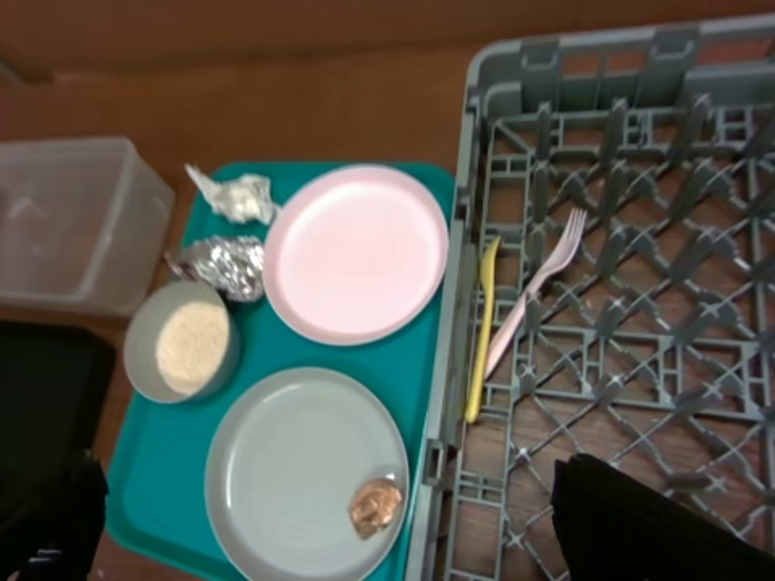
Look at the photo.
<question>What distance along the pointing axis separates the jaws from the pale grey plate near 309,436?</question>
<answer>30.2 cm</answer>
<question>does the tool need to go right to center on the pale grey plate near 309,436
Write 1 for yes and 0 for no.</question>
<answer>0</answer>
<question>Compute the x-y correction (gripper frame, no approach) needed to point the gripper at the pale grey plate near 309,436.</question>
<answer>left 1.9 cm and down 24.6 cm</answer>
